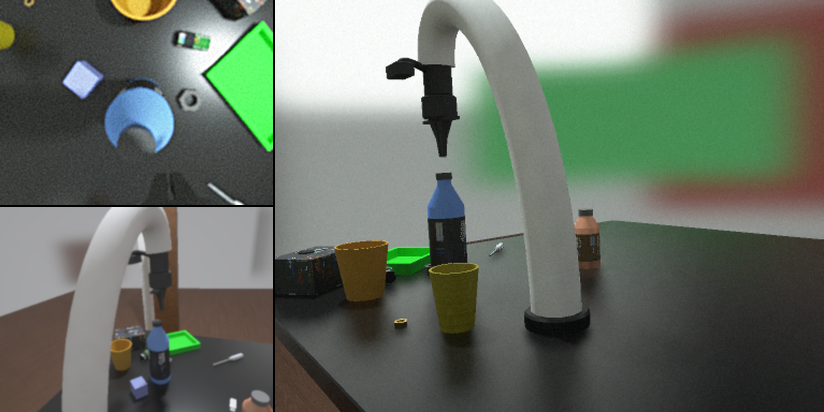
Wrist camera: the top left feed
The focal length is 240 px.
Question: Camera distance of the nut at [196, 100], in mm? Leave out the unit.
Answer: 369

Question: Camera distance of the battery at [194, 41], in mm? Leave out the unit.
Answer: 338

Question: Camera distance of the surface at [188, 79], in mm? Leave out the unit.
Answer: 375

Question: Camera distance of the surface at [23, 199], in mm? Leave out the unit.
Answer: 437

